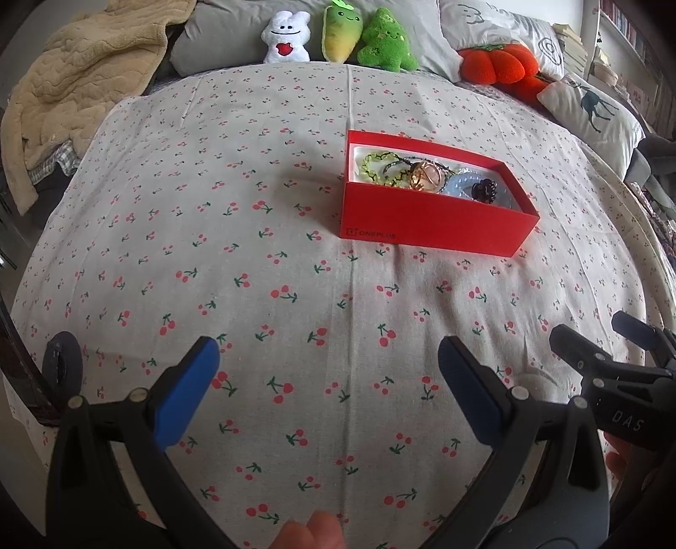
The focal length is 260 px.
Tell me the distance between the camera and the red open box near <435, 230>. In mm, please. 196 mm
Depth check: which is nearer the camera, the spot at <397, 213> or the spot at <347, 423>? the spot at <347, 423>
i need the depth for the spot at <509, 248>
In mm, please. 203 mm
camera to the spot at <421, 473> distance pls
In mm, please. 105 mm
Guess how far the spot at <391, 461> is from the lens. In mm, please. 111 mm
